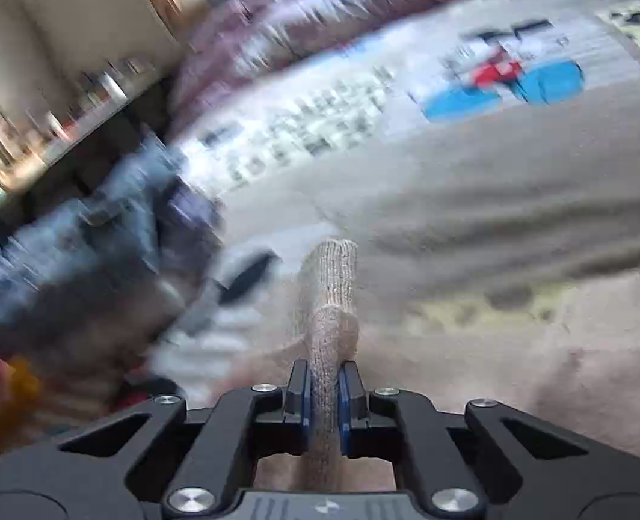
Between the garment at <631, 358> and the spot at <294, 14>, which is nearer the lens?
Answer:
the garment at <631, 358>
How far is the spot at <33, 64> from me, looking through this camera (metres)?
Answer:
~1.785m
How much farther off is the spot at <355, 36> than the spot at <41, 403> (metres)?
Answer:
~0.637m
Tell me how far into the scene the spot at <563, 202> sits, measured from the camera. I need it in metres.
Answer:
~0.258m
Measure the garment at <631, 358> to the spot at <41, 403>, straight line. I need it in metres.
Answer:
~0.530m
